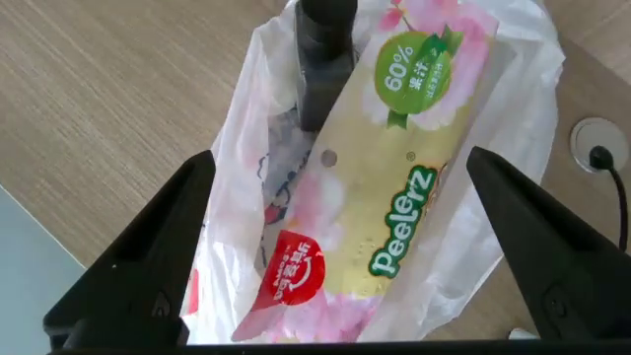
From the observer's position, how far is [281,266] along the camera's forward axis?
0.142m

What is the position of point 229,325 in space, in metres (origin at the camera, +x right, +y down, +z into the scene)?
(-0.045, 0.078, 0.167)

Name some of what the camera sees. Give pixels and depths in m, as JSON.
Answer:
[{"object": "dark bottle", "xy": [325, 59], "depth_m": 0.209}]

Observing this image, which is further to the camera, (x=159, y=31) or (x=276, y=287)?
(x=159, y=31)

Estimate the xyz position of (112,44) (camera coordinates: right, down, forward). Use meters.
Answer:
(-0.199, -0.129, 0.314)

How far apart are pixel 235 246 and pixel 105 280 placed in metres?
0.112

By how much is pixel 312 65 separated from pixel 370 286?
14.4cm

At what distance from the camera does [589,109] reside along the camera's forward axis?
340 millimetres

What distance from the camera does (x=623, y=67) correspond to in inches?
12.79

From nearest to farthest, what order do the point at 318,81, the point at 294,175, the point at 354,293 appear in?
the point at 354,293, the point at 318,81, the point at 294,175

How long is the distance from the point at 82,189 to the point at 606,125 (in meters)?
0.523

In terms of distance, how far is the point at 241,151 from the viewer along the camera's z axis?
0.214m

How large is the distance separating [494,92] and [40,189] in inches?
15.19

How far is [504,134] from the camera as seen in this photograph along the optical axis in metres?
0.223

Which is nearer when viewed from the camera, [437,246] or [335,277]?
[335,277]

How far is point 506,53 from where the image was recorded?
0.747ft

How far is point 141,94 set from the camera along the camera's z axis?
306 millimetres

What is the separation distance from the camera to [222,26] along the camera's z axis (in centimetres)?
32.5
